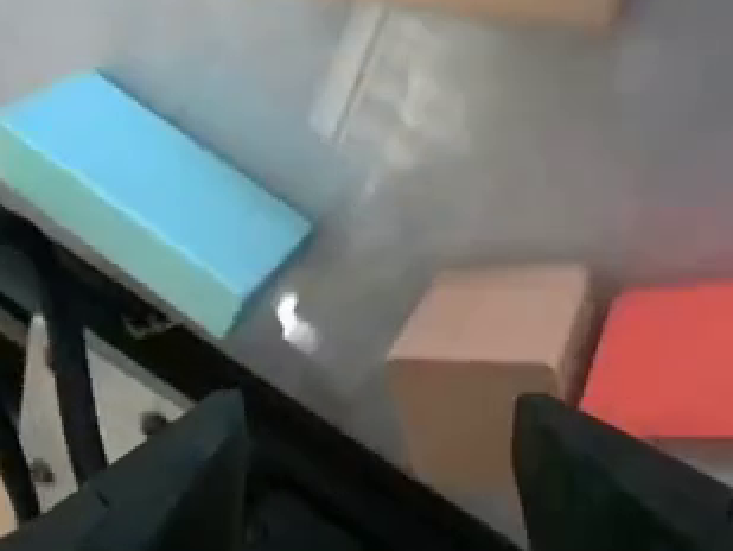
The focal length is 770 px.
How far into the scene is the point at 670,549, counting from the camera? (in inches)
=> 2.7 inches
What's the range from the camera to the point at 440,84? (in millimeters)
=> 134 millimeters
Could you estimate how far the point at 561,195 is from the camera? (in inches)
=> 5.4 inches
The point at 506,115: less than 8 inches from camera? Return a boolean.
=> true
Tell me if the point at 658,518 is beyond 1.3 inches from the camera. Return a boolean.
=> true
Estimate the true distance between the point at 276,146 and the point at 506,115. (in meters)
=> 0.046 meters
